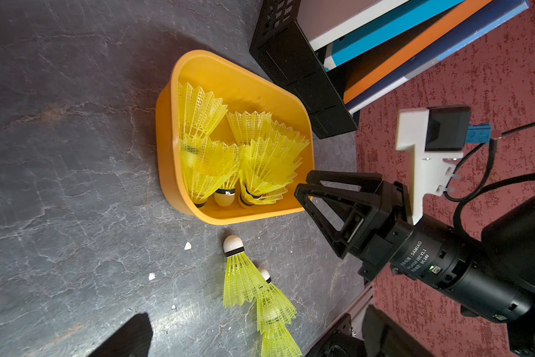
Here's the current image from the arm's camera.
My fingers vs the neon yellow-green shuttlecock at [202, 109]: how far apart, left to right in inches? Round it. 2 in to the left
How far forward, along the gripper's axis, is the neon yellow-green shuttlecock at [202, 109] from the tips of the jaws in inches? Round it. 7 in
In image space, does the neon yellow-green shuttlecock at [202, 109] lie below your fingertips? No
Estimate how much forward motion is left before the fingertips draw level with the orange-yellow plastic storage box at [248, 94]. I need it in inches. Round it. 11 in
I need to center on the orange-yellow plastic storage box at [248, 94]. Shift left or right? Left
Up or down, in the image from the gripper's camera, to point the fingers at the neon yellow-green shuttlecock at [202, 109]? Up
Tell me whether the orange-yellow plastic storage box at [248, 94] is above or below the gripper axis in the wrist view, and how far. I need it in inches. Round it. 3 in up
